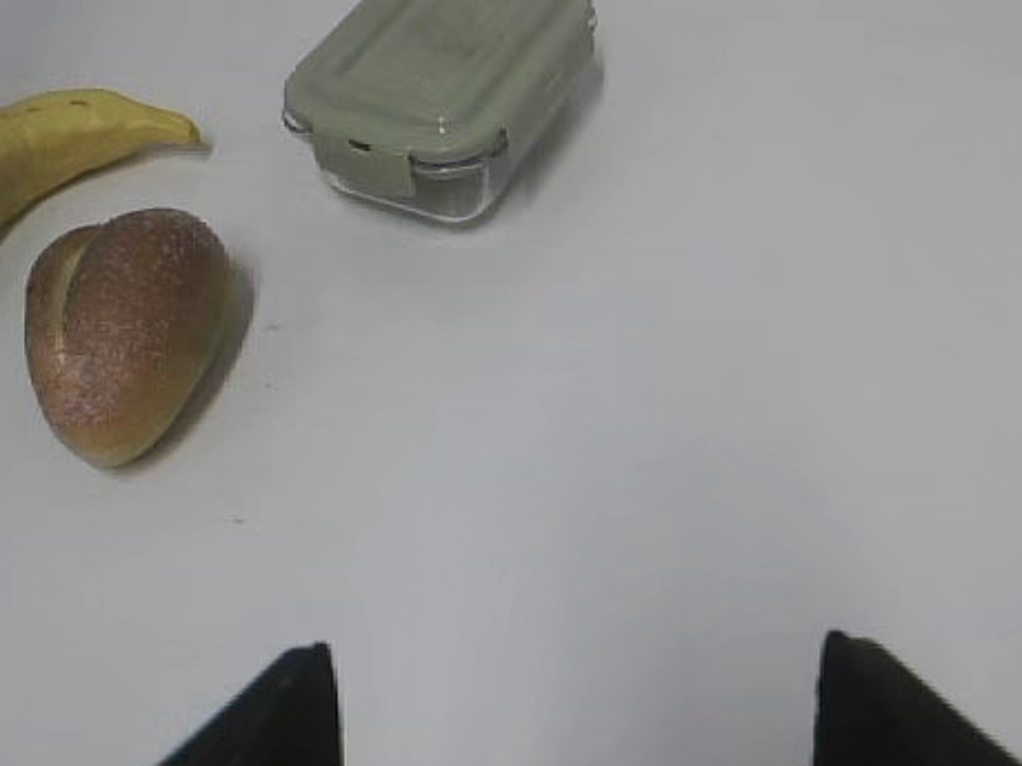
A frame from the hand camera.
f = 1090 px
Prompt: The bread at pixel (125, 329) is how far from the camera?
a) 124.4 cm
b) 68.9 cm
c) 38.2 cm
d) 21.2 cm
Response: c

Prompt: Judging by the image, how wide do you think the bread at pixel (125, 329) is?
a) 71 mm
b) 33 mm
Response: a

